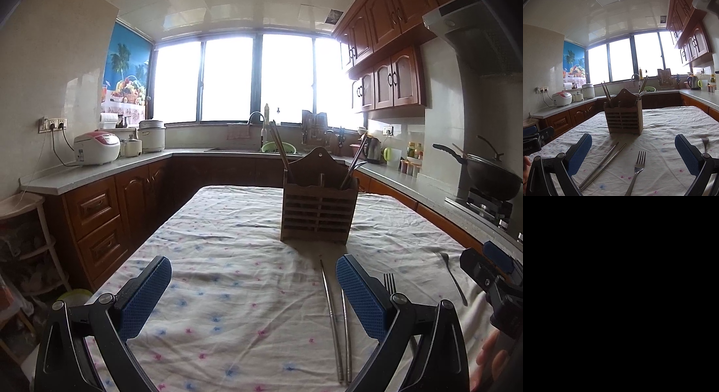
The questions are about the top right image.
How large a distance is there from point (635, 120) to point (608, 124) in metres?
0.124

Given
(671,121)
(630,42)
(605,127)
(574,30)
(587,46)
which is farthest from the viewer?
(587,46)

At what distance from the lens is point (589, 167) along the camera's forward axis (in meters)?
0.216

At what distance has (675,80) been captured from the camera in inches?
65.64

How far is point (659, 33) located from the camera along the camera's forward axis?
1952mm

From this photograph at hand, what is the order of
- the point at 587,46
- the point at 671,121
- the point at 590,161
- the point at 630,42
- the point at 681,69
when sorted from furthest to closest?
the point at 587,46
the point at 630,42
the point at 681,69
the point at 671,121
the point at 590,161

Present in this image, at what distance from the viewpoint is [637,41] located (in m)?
2.181

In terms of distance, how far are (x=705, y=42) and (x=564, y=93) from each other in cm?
194.5

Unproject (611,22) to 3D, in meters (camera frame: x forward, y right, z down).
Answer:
(1.590, -0.242, -1.537)

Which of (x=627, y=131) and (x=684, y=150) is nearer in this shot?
(x=684, y=150)

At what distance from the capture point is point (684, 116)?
458 millimetres

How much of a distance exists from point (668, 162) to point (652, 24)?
2.431 metres

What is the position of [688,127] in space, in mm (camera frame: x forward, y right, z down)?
(334, 282, 119)

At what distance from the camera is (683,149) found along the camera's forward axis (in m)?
0.074

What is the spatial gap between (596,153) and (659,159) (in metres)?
0.198

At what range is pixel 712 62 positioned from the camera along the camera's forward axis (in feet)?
2.953

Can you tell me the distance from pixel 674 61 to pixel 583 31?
7.085 ft

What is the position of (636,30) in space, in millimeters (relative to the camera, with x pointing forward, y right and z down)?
(2001, 332, -1674)

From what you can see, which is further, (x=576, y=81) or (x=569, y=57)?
(x=576, y=81)

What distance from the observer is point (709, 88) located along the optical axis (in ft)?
2.849

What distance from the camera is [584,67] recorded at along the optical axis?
101.02 inches

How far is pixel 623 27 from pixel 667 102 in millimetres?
1879

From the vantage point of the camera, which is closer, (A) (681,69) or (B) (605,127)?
(B) (605,127)
